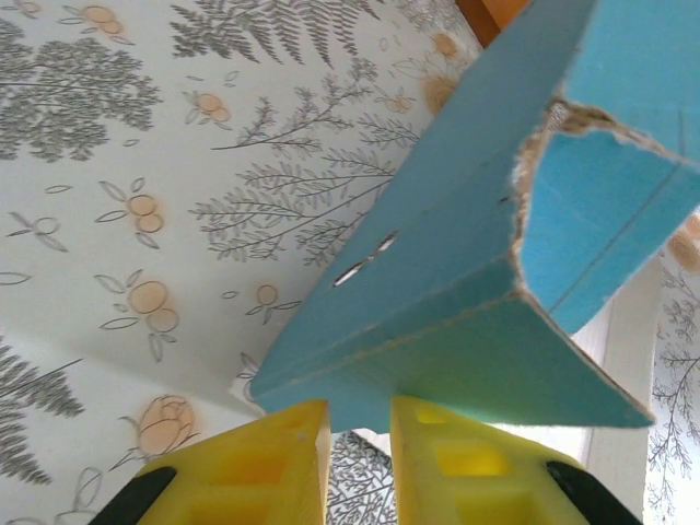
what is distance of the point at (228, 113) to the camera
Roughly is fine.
197 millimetres.
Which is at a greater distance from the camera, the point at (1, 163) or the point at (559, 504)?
The point at (1, 163).
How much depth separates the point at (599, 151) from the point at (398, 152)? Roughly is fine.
169 millimetres.
